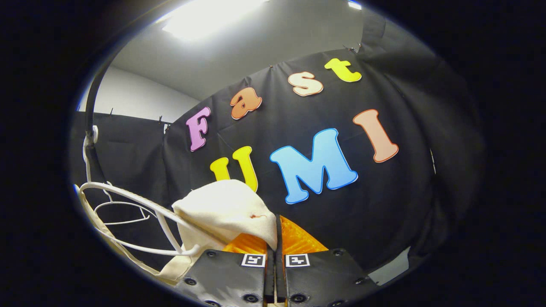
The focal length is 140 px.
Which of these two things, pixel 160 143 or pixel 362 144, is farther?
pixel 160 143

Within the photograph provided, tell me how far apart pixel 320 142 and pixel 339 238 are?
537 millimetres

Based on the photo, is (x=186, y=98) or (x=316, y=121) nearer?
(x=316, y=121)

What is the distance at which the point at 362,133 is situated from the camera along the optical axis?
0.54 meters

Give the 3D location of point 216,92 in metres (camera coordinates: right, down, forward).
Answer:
(-0.440, -0.535, 0.900)

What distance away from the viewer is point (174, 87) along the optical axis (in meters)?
1.69

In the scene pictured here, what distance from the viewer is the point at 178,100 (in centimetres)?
187.1

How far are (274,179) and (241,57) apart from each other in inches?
79.22

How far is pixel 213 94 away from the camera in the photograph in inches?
35.49

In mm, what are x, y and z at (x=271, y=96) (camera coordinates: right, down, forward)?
(-12, -375, 735)

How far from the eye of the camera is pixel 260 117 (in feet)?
2.39

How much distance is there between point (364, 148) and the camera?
1.722 ft

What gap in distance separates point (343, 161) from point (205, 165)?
77.6 centimetres

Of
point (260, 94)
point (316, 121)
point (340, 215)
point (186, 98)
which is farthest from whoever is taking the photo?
point (186, 98)

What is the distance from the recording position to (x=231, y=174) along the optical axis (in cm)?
71.2

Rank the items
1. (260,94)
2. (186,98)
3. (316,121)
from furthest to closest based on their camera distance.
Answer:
(186,98) → (260,94) → (316,121)

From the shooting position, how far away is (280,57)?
1.61 metres

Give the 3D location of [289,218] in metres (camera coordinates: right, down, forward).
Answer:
(0.076, 0.340, 0.569)

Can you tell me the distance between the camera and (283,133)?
662mm

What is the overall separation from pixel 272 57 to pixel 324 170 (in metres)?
2.05

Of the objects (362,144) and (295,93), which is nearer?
(362,144)

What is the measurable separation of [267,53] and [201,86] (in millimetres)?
1314

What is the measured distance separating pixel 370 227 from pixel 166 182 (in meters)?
1.36
